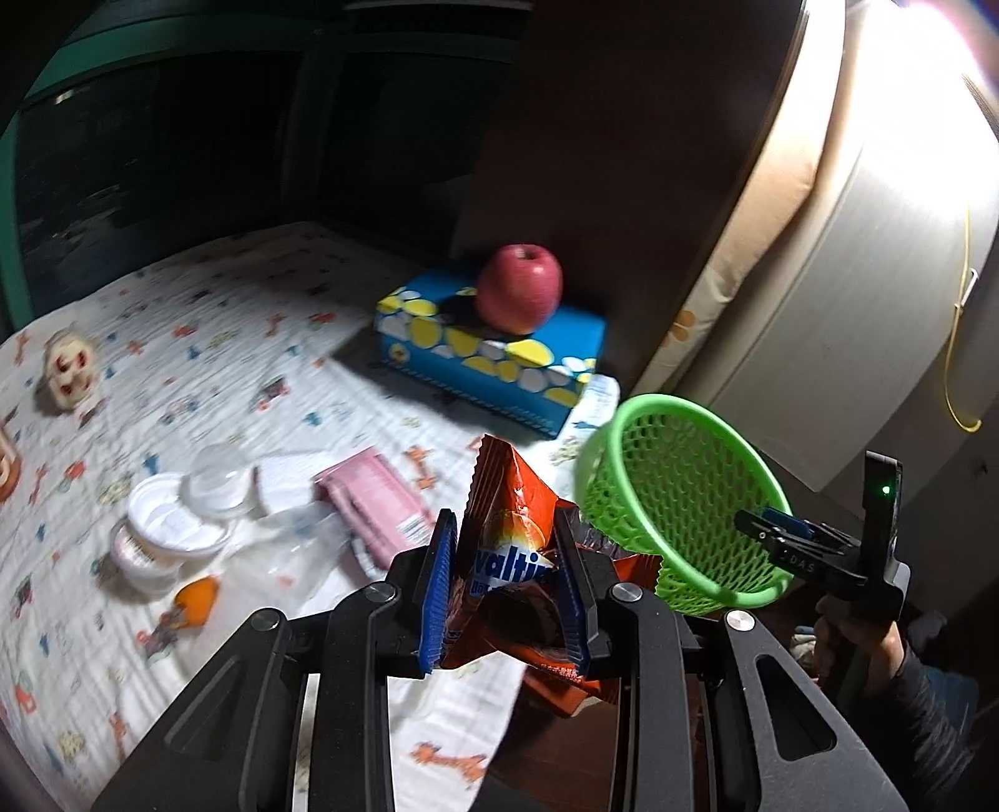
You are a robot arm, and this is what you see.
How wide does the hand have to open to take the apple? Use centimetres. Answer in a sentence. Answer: It's about 7.9 centimeters across.
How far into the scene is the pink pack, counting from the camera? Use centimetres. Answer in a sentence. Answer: The pink pack sits about 27.2 centimeters away.
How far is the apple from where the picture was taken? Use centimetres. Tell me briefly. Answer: Looks like 32.6 centimeters.
